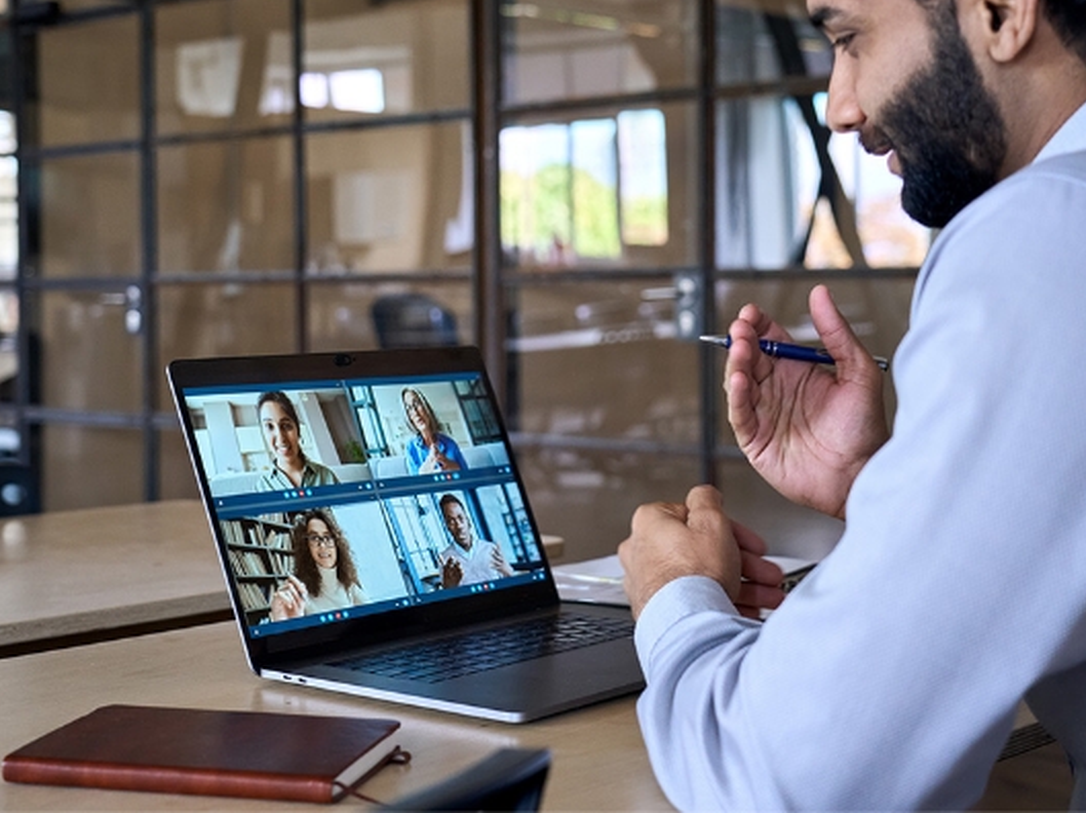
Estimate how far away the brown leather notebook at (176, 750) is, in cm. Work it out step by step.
Endpoints: (29, 742), (386, 762)
Real size ≈ 24.0 cm
Apparent size = √((386 - 29)² + (762 - 742)²) = 358 px
Focal length ≈ 1590 px
Distance = focal length · real size / apparent size = 1590 · 24.0 / 358 = 106.6 cm
